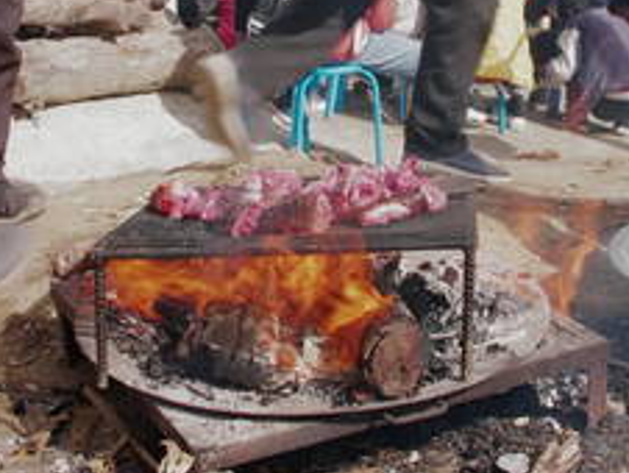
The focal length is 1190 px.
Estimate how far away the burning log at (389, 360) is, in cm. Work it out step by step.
Opposite edges: (393, 311), (393, 399)
Physical size ≈ 19.3 cm
Size in the image = 399 − 311 = 88 px
Depth = focal length × physical size ÷ size in the image = 1190 × 19.3 ÷ 88 = 261.0 cm
